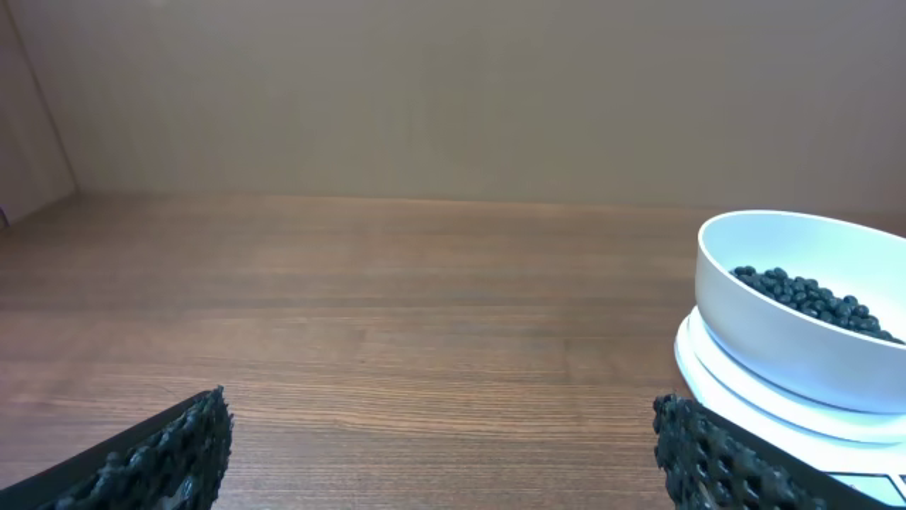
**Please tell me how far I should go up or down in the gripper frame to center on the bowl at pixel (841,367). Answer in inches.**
Down by 3.4 in.

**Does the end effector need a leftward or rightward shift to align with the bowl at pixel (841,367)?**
Right.

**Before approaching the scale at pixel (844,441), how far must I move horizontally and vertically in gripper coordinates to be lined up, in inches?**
Right by 9.0 in / down by 5.6 in.

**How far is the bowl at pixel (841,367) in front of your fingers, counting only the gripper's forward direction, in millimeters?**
118 mm.

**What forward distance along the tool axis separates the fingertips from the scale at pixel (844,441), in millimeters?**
121 mm.

